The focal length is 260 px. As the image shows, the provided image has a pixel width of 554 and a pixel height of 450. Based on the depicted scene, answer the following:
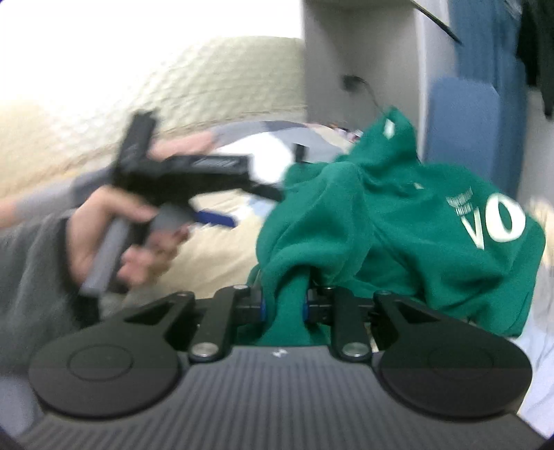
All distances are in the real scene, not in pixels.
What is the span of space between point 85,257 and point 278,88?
3.718 feet

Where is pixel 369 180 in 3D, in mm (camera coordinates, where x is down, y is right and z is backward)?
(-63, 148, -411)

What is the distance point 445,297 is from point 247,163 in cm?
27.7

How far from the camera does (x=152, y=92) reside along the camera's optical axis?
0.782m

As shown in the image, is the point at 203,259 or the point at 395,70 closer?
the point at 203,259

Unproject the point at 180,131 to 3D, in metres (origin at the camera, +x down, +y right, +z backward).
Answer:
(-0.337, -0.392, -0.904)

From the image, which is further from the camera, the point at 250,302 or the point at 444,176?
the point at 444,176

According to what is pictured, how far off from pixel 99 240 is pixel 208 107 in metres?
0.876

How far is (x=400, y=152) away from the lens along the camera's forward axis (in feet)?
1.395

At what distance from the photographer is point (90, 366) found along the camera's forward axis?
39mm

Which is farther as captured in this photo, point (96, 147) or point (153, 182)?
point (96, 147)

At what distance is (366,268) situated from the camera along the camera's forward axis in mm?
320

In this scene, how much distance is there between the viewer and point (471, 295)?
0.860 ft

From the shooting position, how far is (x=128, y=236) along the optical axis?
0.214 meters

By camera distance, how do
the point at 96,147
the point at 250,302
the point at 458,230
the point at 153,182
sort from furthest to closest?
the point at 96,147, the point at 458,230, the point at 153,182, the point at 250,302

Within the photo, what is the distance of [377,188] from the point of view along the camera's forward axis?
0.405 metres

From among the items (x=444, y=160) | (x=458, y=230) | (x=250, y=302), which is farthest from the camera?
(x=444, y=160)

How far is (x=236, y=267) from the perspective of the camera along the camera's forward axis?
0.431m

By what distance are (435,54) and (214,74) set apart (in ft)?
4.525

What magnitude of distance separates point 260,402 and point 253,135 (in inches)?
31.56

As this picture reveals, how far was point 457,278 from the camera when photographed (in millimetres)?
263

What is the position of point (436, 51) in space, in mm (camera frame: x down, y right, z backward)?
(-1094, 1019, -1190)

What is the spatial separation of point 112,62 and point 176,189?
0.833 metres
